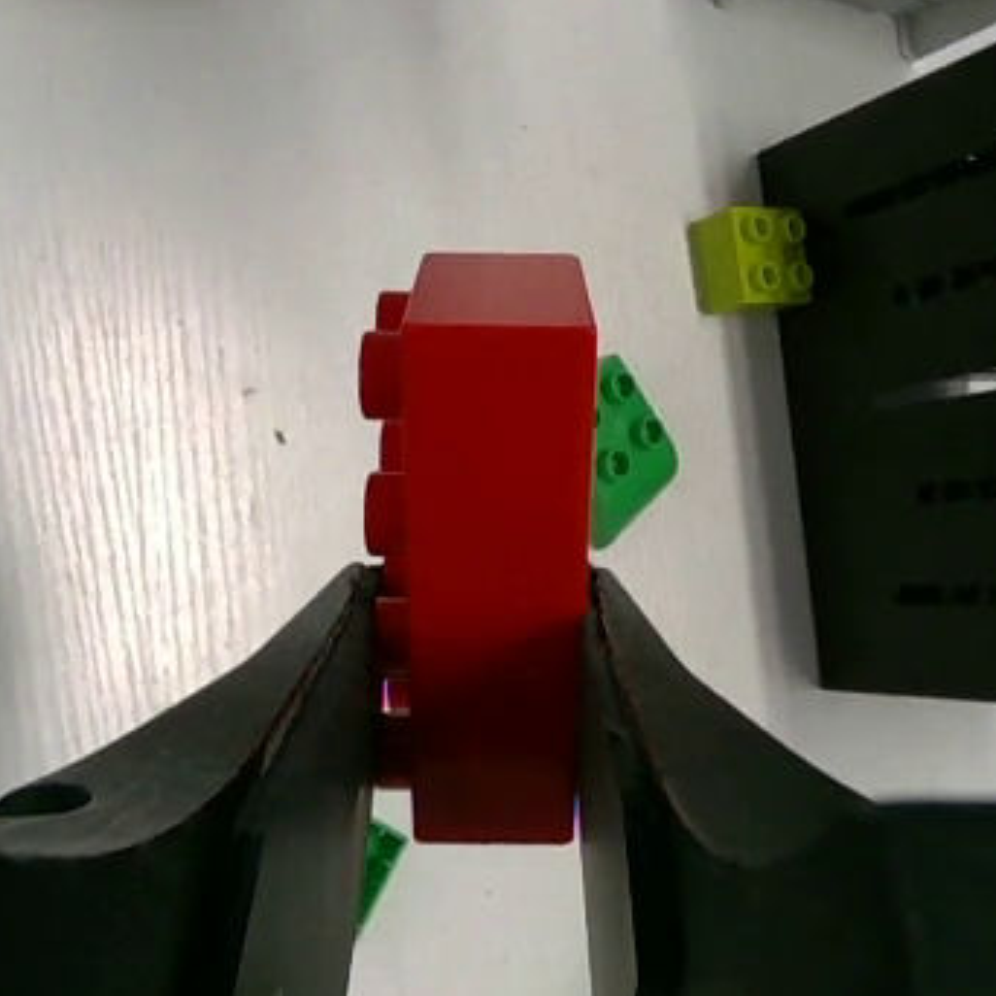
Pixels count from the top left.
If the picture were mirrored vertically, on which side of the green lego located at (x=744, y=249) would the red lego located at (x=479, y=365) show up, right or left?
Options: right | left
left

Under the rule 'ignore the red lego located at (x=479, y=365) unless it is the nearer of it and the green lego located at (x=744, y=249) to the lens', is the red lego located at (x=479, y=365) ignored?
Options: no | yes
no

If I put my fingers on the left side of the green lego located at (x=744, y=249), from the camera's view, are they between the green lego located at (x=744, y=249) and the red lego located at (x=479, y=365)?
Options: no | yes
yes

